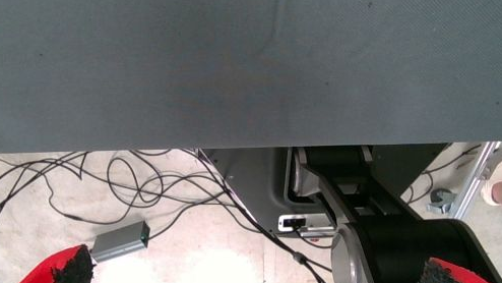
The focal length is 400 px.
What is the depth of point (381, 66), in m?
0.22
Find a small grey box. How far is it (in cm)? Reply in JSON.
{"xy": [120, 240], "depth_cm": 135.4}
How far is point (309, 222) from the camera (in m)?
1.01
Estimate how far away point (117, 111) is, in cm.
22.8
